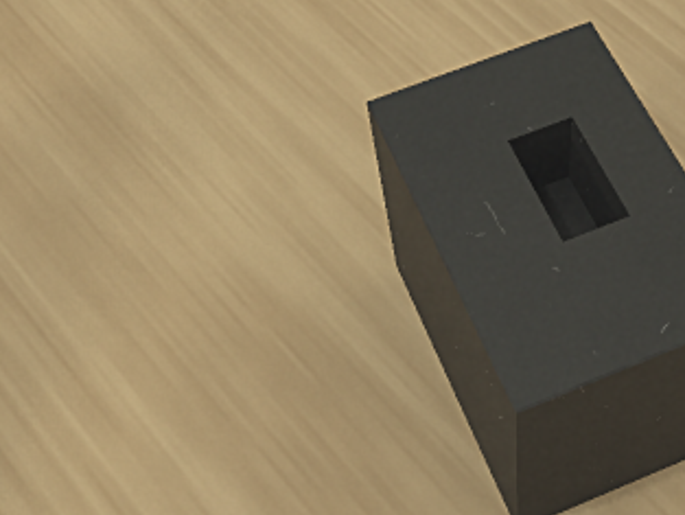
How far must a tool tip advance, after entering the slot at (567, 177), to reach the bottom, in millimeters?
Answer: 21 millimeters.
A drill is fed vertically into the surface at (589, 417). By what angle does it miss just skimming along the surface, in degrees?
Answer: 0°.
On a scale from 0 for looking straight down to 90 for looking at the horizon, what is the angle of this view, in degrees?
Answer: 32°.
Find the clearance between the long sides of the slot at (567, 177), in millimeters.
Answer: 14 millimeters.
